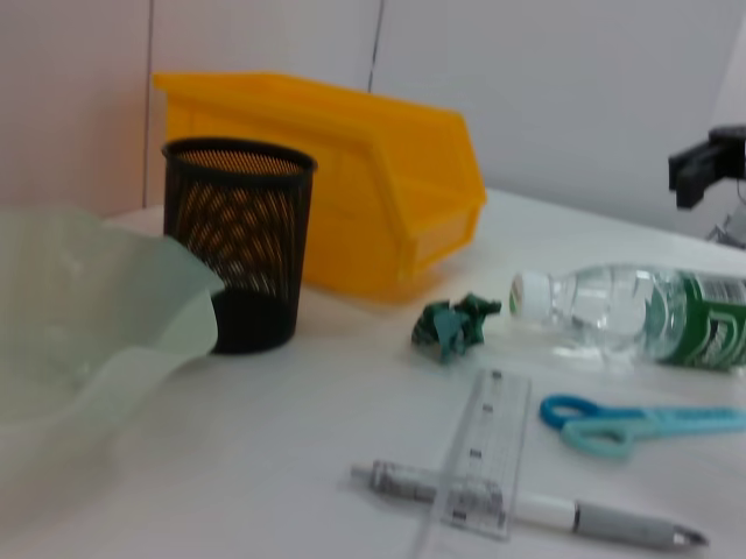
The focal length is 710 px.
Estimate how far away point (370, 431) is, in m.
0.335
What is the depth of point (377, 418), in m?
0.347
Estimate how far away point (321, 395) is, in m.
0.359
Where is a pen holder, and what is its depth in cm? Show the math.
Location: (240, 259)
Edge pixels: (182, 245), (305, 245)
Apparent span = 305 - 182 = 123 px
Real span ≈ 6.6 cm
Depth = focal length · real span / apparent span = 710 · 6.6 / 123 = 38.1 cm
